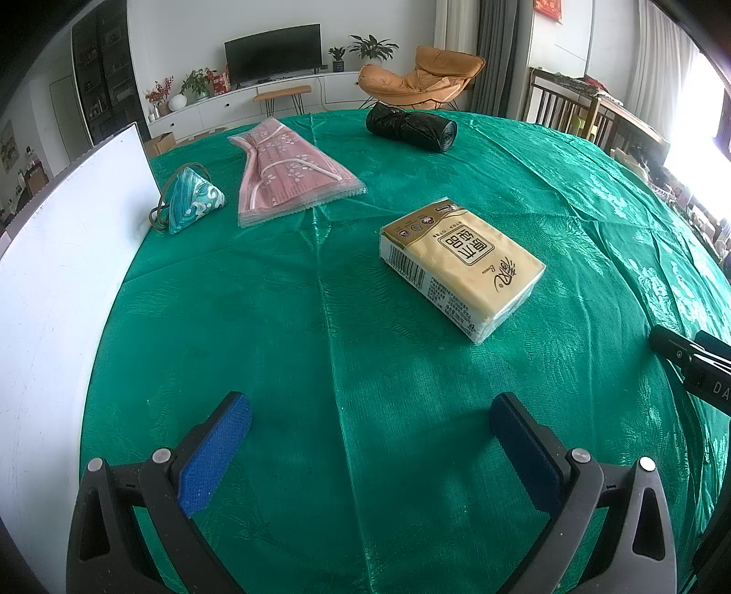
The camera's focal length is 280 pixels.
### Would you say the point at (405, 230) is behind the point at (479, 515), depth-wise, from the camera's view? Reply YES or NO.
YES

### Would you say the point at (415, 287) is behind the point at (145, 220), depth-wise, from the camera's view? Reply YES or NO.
NO

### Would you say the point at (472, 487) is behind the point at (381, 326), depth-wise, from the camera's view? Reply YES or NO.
NO

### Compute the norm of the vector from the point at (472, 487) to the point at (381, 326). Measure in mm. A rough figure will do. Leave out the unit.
83

